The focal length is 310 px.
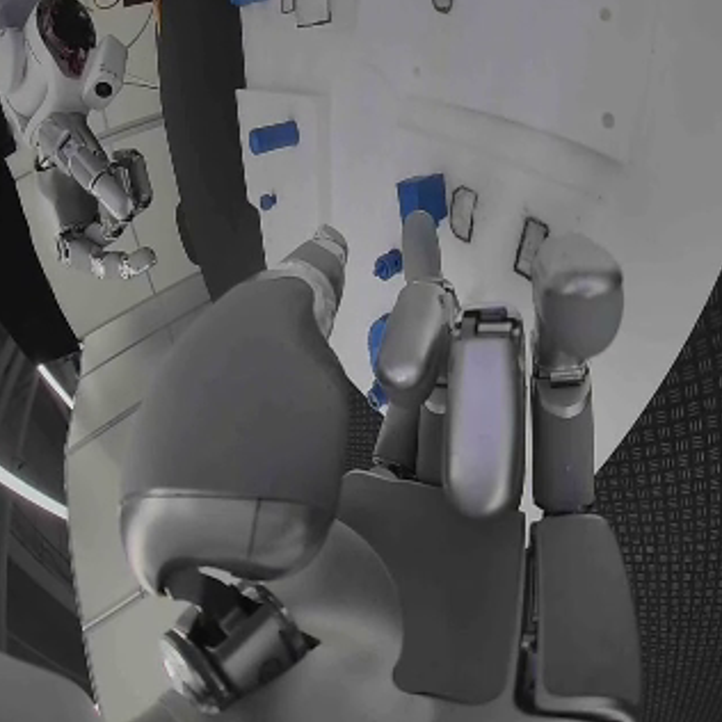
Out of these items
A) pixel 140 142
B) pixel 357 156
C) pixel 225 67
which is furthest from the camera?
pixel 140 142

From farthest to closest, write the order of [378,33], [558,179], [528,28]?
1. [378,33]
2. [558,179]
3. [528,28]

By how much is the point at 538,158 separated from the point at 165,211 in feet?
6.13

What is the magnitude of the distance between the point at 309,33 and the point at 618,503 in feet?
1.02

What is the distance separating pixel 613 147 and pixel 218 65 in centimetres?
42.9

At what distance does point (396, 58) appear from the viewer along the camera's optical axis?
12.7 cm

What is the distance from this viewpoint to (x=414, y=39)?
112 mm

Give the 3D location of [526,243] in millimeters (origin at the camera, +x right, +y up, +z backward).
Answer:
(71, 38, -117)

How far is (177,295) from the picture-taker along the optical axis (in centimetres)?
267.5

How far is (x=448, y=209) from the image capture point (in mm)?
140

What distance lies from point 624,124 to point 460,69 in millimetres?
70

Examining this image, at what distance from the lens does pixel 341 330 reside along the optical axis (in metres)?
0.28

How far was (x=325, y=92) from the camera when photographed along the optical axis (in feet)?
0.58

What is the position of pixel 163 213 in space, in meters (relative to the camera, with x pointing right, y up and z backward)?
(-1.112, 0.622, -1.444)

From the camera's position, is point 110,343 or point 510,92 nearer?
point 510,92

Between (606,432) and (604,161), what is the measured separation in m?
0.10

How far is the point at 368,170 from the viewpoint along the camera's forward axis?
177 mm

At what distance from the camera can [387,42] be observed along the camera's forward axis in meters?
0.13

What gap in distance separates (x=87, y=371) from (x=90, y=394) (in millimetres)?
359

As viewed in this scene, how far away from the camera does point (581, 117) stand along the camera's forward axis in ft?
0.26

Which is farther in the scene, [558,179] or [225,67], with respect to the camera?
[225,67]

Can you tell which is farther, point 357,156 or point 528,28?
point 357,156

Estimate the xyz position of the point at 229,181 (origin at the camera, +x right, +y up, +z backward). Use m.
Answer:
(-0.192, 0.202, -0.392)
